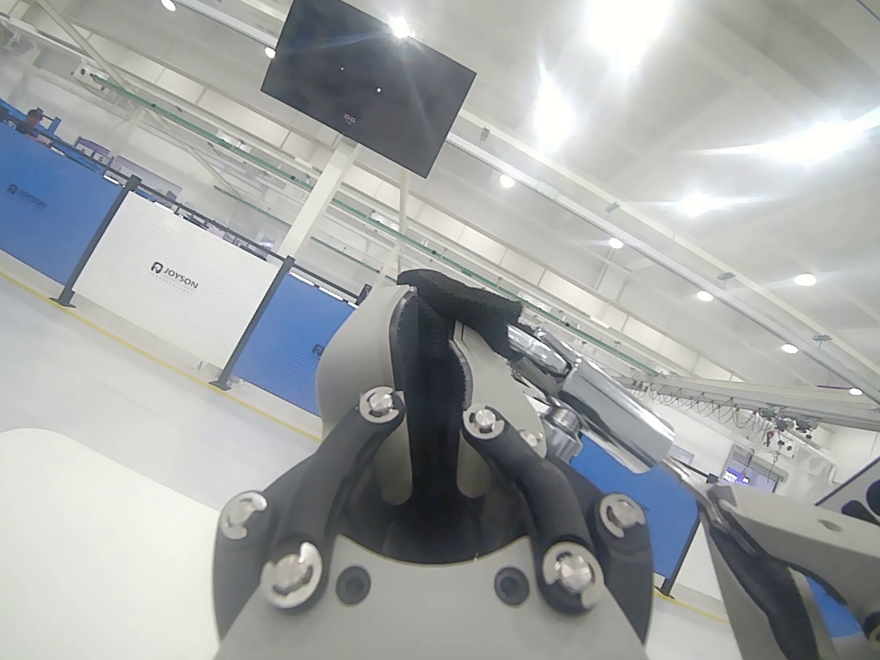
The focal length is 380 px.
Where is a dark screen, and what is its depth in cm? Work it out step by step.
Pixel: (368, 76)
Edges: (280, 35), (452, 126)
Size in pixels = √((452 − 280)² + (126 − 35)²) = 195 px
Real size ≈ 176.4 cm
Distance = focal length × real size / size in pixels = 380 × 176.4 / 195 = 343.8 cm
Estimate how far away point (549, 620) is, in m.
0.058
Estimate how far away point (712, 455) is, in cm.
613.7
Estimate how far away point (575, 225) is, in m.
5.303
